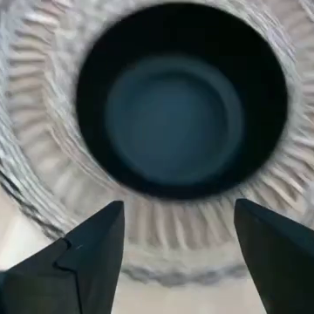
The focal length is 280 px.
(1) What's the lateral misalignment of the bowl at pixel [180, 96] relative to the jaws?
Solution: 1.7 centimetres right
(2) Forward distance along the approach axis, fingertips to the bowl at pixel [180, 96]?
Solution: 17.2 centimetres
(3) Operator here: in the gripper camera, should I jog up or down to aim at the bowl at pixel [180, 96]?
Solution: up
